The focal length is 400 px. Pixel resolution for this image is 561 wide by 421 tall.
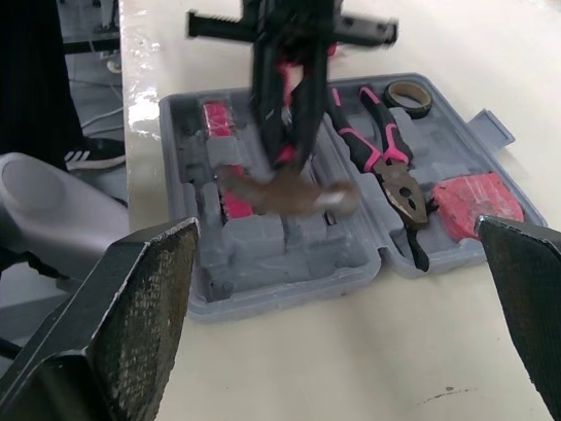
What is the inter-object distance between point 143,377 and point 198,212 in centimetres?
20.2

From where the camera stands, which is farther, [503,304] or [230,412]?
[230,412]

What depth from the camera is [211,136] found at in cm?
31.1

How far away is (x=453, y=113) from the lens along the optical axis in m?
0.34

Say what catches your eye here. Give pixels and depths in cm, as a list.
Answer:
- tool case (454,149): 31.3 cm

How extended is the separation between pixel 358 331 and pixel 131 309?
7.35 inches

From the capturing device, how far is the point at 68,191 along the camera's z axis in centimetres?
40.5

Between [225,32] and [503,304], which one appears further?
[225,32]

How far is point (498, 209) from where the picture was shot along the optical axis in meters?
0.27

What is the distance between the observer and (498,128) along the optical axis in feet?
1.00

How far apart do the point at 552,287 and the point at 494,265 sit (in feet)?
0.08

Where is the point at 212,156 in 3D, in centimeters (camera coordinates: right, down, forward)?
(-4.9, -3.9, 29.5)

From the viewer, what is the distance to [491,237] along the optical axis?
9.3 centimetres

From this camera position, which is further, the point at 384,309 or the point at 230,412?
the point at 384,309

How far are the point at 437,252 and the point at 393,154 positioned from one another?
86mm

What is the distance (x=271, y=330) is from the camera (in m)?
0.23

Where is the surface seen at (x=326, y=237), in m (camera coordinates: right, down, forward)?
(0.030, 0.017, 0.259)

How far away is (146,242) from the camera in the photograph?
0.08 meters
